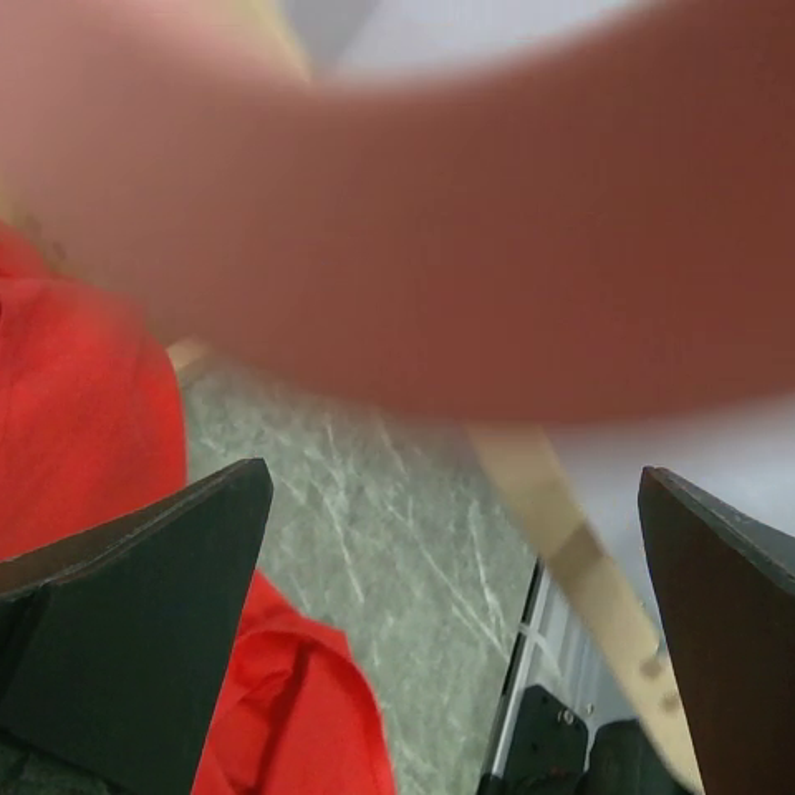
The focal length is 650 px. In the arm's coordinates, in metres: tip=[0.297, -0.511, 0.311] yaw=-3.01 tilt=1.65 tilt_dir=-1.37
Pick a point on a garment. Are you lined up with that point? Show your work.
Garment: pixel (67, 413)
Where the gripper would land if lowered vertically: (65, 764)
Gap right in the picture ≈ -0.077 m
Gap up in the picture ≈ 0.109 m
Picture right, in the arm's axes = (cos(yaw), sin(yaw)) = (cos(-3.01), sin(-3.01)) = (-0.991, -0.131)
Picture up, in the arm's axes = (-sin(yaw), cos(yaw)) = (0.131, -0.991)
Move = gap right × picture right + gap up × picture up = -0.077 × (-0.991, -0.131) + 0.109 × (0.131, -0.991) = (0.091, -0.098) m
New position = tip + move = (0.297, -0.511) + (0.091, -0.098) = (0.388, -0.609) m
Distance to move = √(0.091² + (-0.098)²) = 0.134 m
Lined up (within 0.02 m)? 0.134 ≥ 0.02, so no
